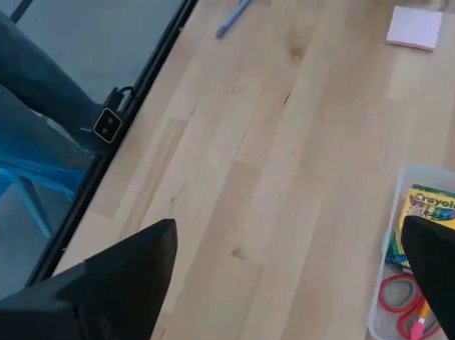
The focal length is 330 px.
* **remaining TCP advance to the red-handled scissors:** 20.6 centimeters.
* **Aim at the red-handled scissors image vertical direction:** Down.
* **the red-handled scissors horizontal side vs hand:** Right.
